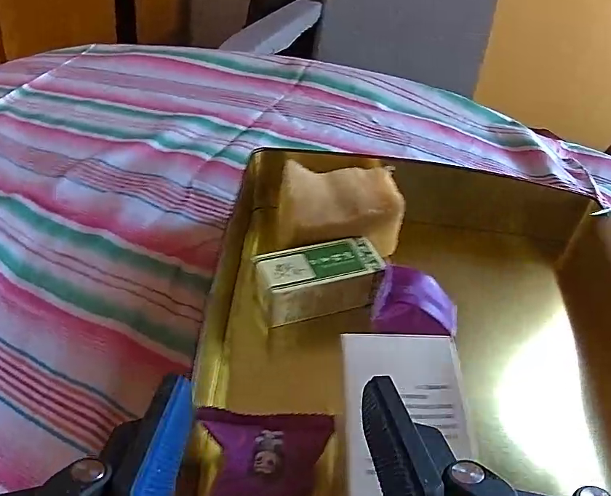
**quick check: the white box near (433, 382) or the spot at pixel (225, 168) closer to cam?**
Looks like the white box near (433, 382).

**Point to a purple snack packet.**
(260, 473)

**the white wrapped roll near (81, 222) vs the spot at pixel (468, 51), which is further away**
I can't spot any white wrapped roll.

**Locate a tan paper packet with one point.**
(337, 201)

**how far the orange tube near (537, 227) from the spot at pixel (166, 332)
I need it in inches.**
No orange tube in view, so I can't say.

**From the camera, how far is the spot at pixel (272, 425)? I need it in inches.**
Roughly 6.7 inches.

